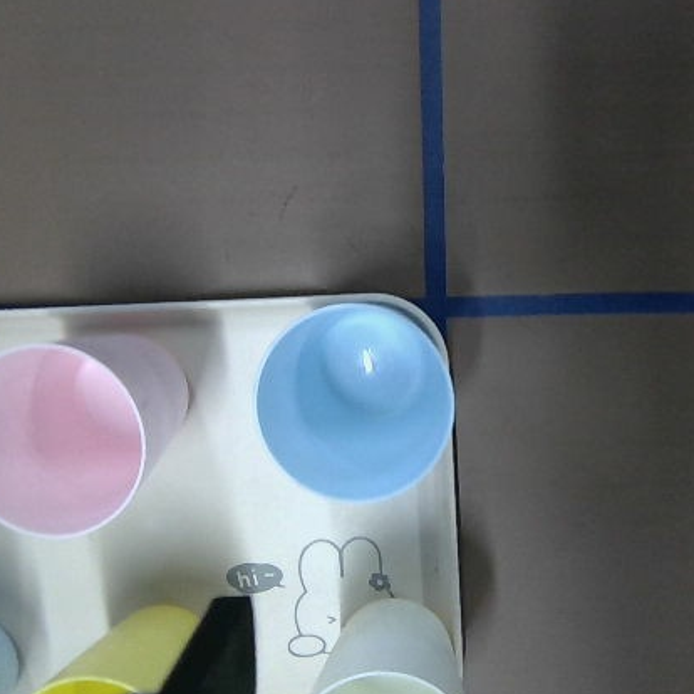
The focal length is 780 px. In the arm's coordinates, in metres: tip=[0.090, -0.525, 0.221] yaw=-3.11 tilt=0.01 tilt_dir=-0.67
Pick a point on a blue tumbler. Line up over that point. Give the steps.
Blue tumbler: pixel (352, 403)
Spot straight below the gripper: (470, 399)
Offset right in the image ≈ -0.057 m
Offset up in the image ≈ 0.000 m
Image right, in the arm's axes = (cos(yaw), sin(yaw)) = (cos(-3.11), sin(-3.11)) = (-1.000, -0.032)
Image up, in the arm's axes = (-sin(yaw), cos(yaw)) = (0.032, -1.000)
Move = offset right × image right + offset up × image up = -0.057 × (-1.000, -0.032) + 0.000 × (0.032, -1.000) = (0.057, 0.002) m
New position = tip + move = (0.090, -0.525) + (0.057, 0.002) = (0.147, -0.523) m
Length of the move = √(0.057² + 0.002²) = 0.057 m
Lined up already (within 0.02 m)? 0.057 ≥ 0.02, so no
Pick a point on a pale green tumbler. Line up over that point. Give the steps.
Pale green tumbler: pixel (383, 664)
Spot straight below the gripper: (470, 399)
Offset right in the image ≈ -0.039 m
Offset up in the image ≈ -0.097 m
Image right, in the arm's axes = (cos(yaw), sin(yaw)) = (cos(-3.11), sin(-3.11)) = (-1.000, -0.032)
Image up, in the arm's axes = (-sin(yaw), cos(yaw)) = (0.032, -1.000)
Move = offset right × image right + offset up × image up = -0.039 × (-1.000, -0.032) + (-0.097) × (0.032, -1.000) = (0.036, 0.098) m
New position = tip + move = (0.090, -0.525) + (0.036, 0.098) = (0.126, -0.427) m
Length of the move = √(0.036² + 0.098²) = 0.104 m
Lined up already (within 0.02 m)? 0.104 ≥ 0.02, so no
